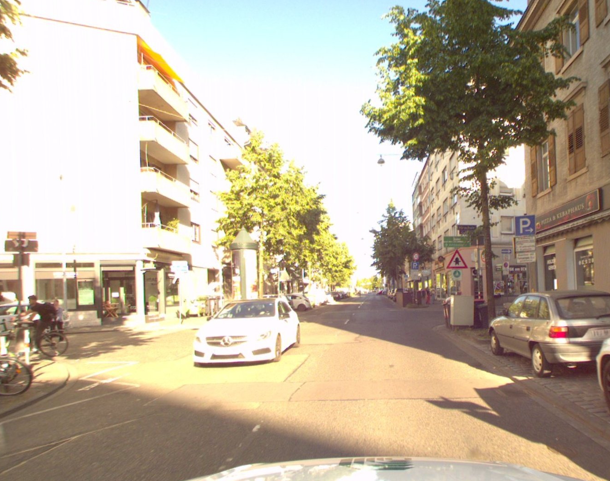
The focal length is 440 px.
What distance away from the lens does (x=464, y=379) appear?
7.18m

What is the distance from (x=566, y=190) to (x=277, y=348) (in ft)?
38.4

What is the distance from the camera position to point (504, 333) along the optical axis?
329 inches

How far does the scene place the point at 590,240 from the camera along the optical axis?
1362 centimetres

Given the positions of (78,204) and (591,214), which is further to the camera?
(78,204)

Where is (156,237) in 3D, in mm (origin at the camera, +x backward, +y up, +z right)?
(-25446, 19, -7794)

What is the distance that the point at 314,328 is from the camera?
1764cm

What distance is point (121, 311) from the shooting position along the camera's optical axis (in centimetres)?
3033

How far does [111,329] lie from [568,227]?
66.8ft

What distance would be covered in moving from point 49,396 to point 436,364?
6918 mm

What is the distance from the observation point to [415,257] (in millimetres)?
34391

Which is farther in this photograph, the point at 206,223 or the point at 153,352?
the point at 206,223

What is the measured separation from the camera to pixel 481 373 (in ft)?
25.1

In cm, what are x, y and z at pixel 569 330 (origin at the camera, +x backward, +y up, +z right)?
(-627, -135, 409)

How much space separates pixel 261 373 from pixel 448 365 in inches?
146

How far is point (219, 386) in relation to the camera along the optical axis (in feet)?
24.1

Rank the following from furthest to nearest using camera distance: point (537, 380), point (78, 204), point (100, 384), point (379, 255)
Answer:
point (379, 255), point (78, 204), point (100, 384), point (537, 380)

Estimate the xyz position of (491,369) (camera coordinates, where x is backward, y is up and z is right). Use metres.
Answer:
(-8.03, -2.47, 3.63)

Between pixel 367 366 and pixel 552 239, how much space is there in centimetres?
1116

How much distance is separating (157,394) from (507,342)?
7.21m

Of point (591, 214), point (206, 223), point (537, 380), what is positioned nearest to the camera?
point (537, 380)

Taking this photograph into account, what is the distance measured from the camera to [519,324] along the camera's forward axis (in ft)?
25.1

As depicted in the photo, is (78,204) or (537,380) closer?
(537,380)
